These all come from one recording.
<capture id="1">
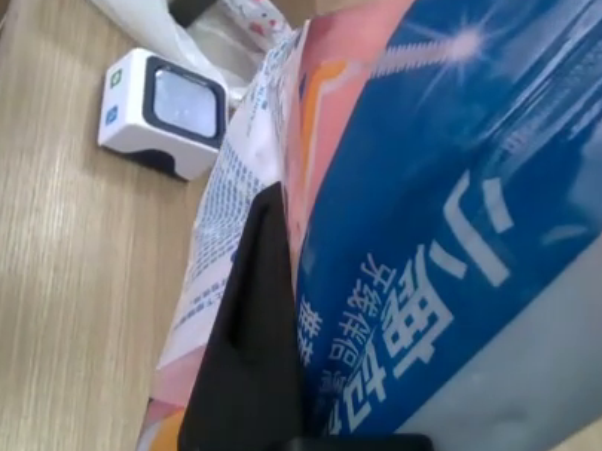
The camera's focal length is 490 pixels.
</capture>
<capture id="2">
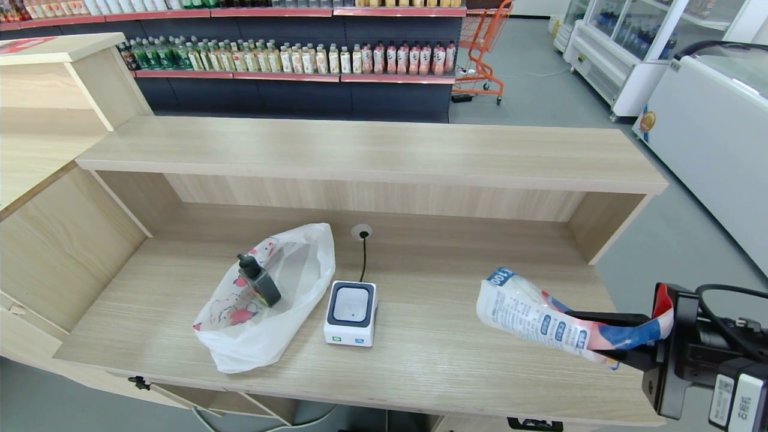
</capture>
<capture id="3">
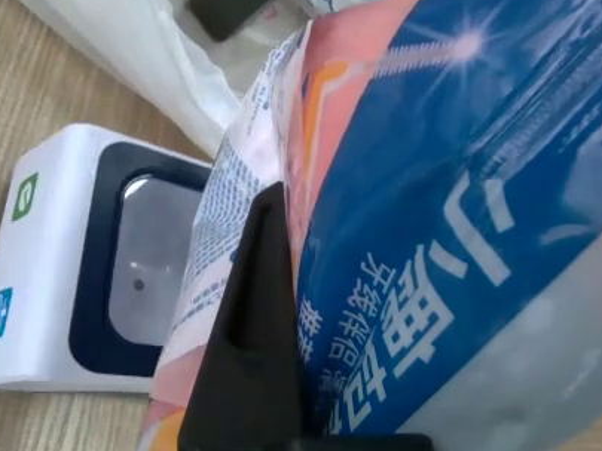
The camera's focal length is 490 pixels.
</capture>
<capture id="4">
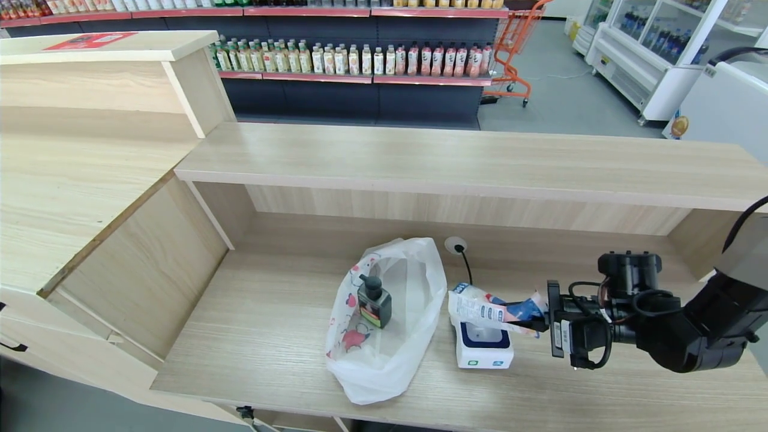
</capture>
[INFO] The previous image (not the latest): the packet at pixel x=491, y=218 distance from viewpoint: 57 millimetres
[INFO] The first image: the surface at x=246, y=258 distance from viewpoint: 89 millimetres
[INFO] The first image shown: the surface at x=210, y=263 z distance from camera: 119 millimetres
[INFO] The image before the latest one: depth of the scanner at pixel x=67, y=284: 151 millimetres
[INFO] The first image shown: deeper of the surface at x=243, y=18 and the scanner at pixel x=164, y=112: the surface at x=243, y=18
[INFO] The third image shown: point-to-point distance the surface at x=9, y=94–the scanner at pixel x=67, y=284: 112 millimetres
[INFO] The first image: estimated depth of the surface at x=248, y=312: 81 millimetres
